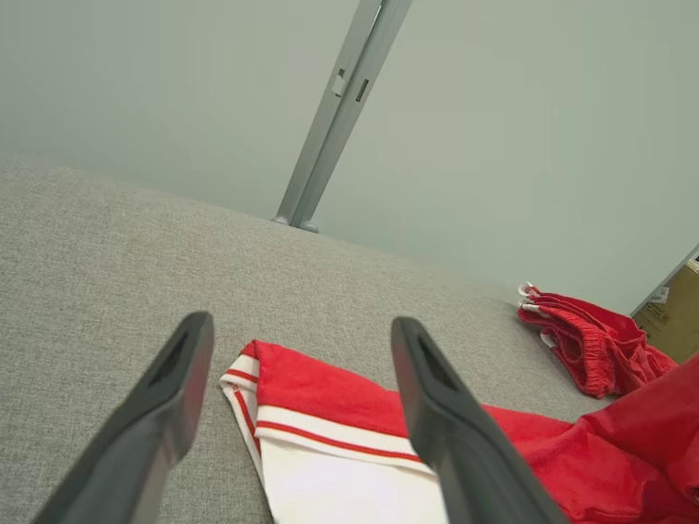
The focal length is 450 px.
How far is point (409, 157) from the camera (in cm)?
75.2
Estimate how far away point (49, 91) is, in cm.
56.3
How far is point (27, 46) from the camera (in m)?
0.523
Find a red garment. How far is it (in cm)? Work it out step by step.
Location: (592, 335)
Edge pixels: (563, 362), (613, 312)
Size in pixels = √((613 − 563)² + (362 − 312)²) = 71 px
Real size ≈ 6.3 cm
Distance = focal length × real size ÷ size in pixels = 450 × 6.3 ÷ 71 = 39.9 cm
